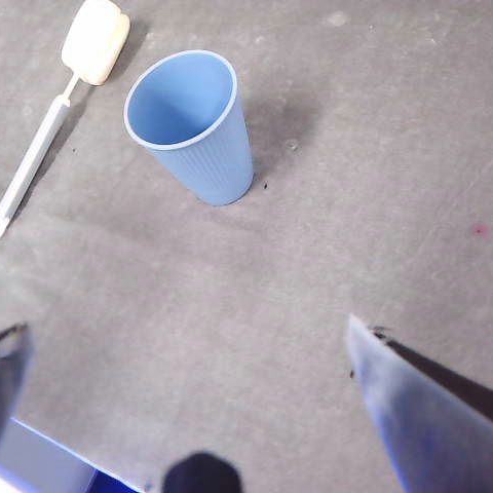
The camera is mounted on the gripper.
sideways + vertical offset from gripper axis to the ribbed blue plastic cup Answer: About 9 millimetres to the left and 36 millimetres up.
Determine the displacement, expressed in the gripper frame, that brings the fingertips to the handle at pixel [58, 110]. Answer: Head 145 millimetres to the left, 27 millimetres up and 397 millimetres forward.
